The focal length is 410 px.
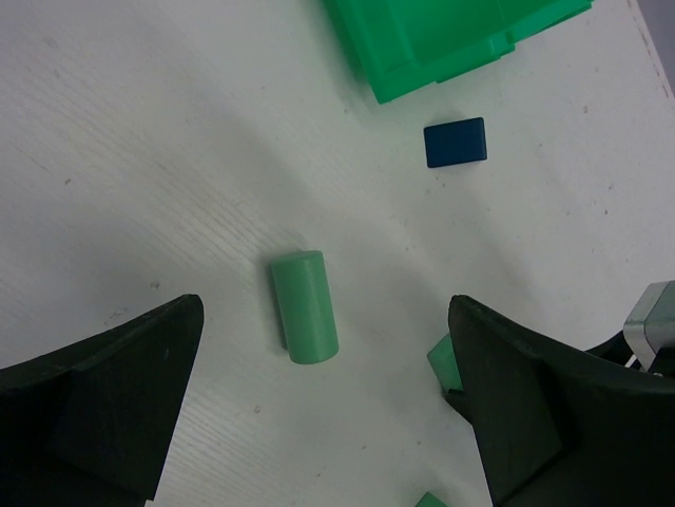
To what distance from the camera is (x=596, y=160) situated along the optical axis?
0.412m

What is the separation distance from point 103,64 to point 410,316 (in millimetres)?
230

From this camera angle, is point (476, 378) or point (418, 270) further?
point (418, 270)

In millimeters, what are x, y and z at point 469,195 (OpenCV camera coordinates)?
(98, -47, 319)

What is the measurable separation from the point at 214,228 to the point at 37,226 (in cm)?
7.7

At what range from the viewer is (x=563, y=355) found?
0.289 feet

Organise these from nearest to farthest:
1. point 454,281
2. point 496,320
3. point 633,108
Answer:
1. point 496,320
2. point 454,281
3. point 633,108

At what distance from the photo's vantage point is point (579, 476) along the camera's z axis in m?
0.069

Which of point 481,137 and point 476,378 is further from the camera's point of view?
point 481,137

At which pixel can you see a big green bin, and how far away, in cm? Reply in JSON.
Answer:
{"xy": [443, 43], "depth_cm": 22.2}

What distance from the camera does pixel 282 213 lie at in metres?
0.238

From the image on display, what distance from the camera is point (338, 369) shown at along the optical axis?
10.30 inches

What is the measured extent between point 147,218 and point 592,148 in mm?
412

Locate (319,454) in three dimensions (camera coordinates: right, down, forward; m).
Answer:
(-0.016, 0.124, 0.256)

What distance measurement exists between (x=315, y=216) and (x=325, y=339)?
7.4 centimetres

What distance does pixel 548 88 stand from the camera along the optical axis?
0.367m

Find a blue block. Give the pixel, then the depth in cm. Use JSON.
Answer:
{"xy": [454, 143], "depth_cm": 28.9}

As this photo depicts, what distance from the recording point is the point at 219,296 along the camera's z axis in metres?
0.221

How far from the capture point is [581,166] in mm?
398

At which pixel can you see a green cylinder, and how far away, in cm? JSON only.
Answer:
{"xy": [304, 306], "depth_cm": 21.9}
